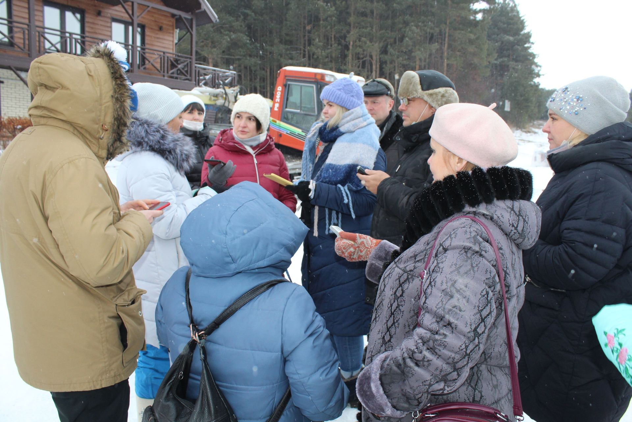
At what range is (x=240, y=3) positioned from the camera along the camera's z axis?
103ft

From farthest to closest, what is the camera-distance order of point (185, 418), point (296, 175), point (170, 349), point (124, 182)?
point (296, 175), point (124, 182), point (170, 349), point (185, 418)

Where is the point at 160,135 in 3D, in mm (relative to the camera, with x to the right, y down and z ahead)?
(-807, -395, 2098)

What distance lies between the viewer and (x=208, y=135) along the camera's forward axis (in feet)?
14.0

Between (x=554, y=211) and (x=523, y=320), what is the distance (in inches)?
21.4

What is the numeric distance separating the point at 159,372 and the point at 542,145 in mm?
30468

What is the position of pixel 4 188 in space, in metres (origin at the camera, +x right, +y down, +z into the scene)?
(-1.08, -0.08, 1.39)

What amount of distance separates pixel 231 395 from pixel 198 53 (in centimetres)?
3078

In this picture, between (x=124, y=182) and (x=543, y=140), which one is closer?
(x=124, y=182)

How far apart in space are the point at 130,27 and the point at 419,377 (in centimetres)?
1934

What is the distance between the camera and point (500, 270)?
1.10 metres

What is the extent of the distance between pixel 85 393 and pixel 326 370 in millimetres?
930

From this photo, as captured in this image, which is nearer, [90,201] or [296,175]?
[90,201]

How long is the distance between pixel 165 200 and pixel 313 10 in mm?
31509

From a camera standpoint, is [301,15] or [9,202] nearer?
[9,202]

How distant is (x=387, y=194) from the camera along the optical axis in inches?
85.5

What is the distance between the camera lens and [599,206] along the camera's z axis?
5.53ft

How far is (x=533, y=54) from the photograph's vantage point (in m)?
37.9

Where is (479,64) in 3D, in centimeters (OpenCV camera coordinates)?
(1152, -1033, 2842)

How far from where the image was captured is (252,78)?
31.9m

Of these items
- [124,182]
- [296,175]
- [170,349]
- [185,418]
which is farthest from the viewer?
[296,175]

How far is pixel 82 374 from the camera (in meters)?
1.50

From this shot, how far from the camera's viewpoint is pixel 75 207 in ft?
4.40
